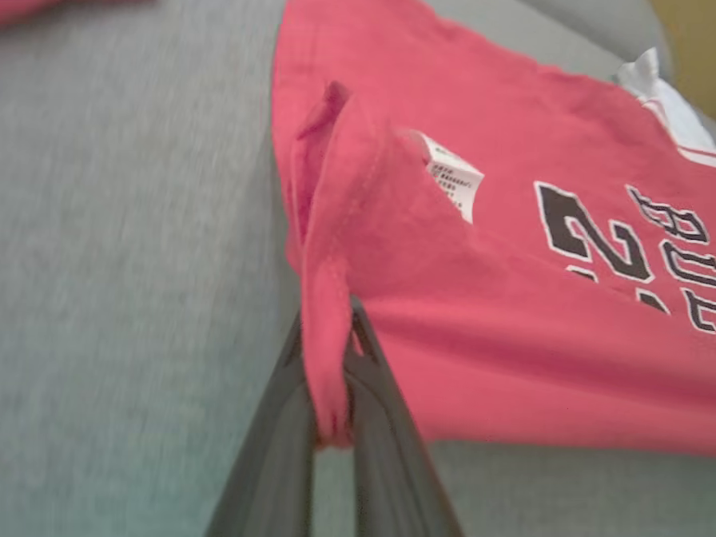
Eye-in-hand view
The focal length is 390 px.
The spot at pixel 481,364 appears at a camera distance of 0.14 metres.
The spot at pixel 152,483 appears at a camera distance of 0.11 metres.
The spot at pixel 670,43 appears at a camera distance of 0.68 metres.
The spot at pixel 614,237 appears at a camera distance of 0.23 metres.
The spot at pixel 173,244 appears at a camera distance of 0.13 metres.
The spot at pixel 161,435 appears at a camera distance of 0.11 metres.
